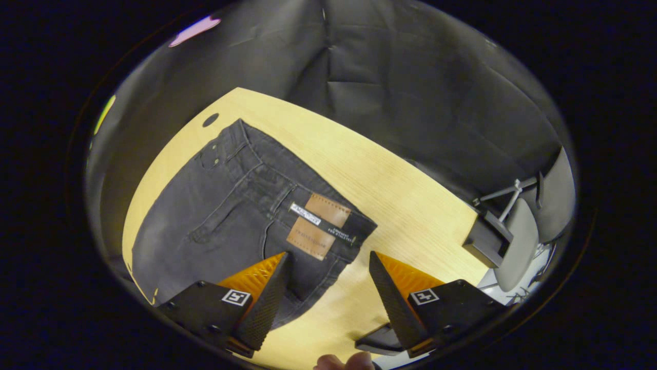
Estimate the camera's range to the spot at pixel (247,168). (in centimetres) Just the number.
19.7
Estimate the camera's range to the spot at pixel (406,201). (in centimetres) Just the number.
16.0
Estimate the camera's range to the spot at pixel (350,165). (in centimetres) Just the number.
18.7
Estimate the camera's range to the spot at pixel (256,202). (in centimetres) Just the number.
17.2
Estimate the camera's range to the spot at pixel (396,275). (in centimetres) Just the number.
9.3
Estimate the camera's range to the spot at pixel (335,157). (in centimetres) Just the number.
19.5
